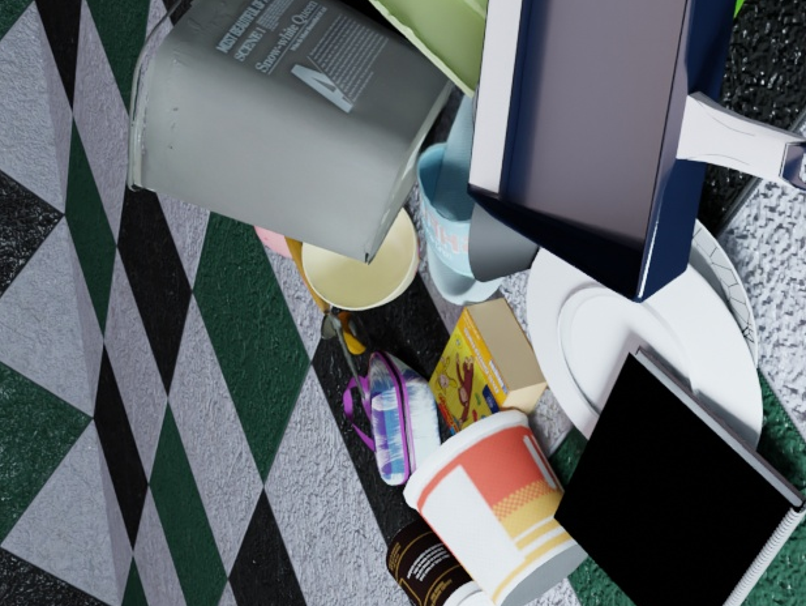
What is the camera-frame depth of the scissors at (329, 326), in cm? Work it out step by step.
Edge pixels: (288, 237), (351, 411)
Actual size across the line of sight ≈ 18.8 cm
Size in the image = √((351 - 288)² + (411 - 237)²) = 185 px
Focal length ≈ 1200 px
Distance = focal length · actual size / size in the image = 1200 · 18.8 / 185 = 121.9 cm
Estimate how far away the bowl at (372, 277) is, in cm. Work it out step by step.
Edge pixels: (304, 280), (418, 239)
Actual size across the line of sight ≈ 12.0 cm
Size in the image = √((418 - 304)² + (280 - 239)²) = 121 px
Distance = focal length · actual size / size in the image = 1200 · 12.0 / 121 = 119.0 cm
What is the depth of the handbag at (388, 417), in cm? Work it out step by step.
Edge pixels: (369, 354), (427, 457)
Actual size across the line of sight ≈ 12.5 cm
Size in the image = √((427 - 369)² + (457 - 354)²) = 118 px
Distance = focal length · actual size / size in the image = 1200 · 12.5 / 118 = 127.1 cm
